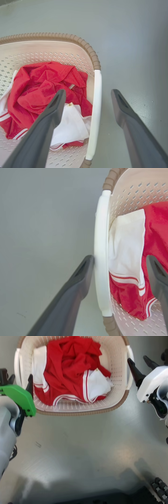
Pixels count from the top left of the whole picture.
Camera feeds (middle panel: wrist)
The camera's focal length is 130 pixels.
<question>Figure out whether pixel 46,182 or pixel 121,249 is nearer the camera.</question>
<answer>pixel 121,249</answer>
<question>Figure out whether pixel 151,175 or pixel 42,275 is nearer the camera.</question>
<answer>pixel 151,175</answer>
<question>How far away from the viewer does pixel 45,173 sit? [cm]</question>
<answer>26.6 cm</answer>
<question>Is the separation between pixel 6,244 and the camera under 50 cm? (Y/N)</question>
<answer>Y</answer>
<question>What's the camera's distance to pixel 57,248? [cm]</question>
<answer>25.5 cm</answer>
